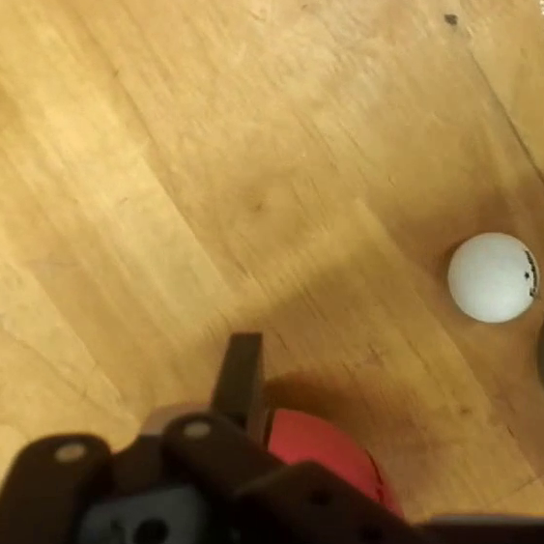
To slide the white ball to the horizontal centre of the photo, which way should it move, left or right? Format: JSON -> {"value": "left"}
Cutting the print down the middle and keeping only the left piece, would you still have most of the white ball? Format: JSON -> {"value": "no"}
